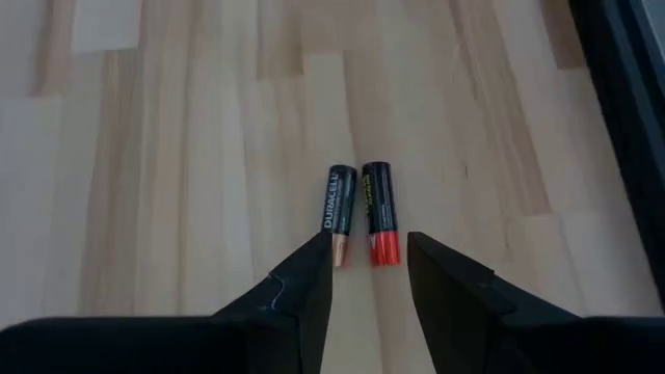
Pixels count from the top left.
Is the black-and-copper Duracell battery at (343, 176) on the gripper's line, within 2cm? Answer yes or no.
Yes
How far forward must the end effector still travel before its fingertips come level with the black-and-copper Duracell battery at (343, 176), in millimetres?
Approximately 59mm
